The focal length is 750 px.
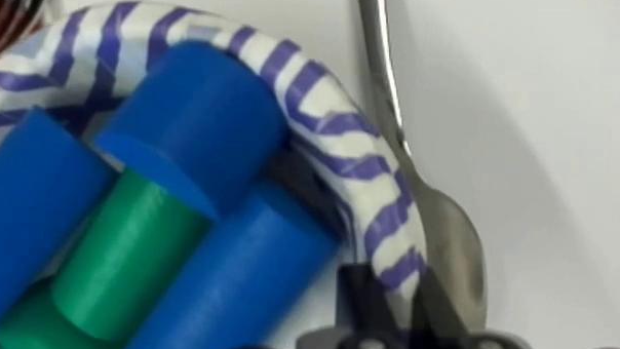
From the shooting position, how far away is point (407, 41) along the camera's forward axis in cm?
21.6

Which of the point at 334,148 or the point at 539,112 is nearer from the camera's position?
the point at 334,148

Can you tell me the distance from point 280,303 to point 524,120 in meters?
0.085

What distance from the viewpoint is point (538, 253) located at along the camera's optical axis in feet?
0.669

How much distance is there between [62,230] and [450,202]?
103 millimetres

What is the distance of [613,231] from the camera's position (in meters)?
0.200

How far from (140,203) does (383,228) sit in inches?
2.28

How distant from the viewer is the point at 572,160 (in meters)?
0.204

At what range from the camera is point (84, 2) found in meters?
0.240

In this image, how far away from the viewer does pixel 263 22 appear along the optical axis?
0.226 metres

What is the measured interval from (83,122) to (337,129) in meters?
0.073

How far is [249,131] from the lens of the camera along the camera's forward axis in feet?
0.537

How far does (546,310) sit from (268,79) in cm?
9.8

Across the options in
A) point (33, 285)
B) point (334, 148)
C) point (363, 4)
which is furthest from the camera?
point (363, 4)

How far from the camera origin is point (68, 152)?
17.6 centimetres

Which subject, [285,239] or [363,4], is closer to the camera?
[285,239]

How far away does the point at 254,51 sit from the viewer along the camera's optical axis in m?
0.167

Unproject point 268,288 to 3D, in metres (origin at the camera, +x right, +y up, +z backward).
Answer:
(-0.009, -0.026, -0.168)

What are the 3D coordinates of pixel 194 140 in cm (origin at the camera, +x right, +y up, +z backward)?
(-2.4, 0.7, -15.7)

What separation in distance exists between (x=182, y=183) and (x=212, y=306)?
0.097 ft

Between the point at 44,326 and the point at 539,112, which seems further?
the point at 539,112

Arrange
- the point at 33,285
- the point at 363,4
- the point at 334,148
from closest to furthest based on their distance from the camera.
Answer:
the point at 334,148 → the point at 33,285 → the point at 363,4

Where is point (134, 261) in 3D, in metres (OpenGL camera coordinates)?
(-0.042, -0.021, -0.175)
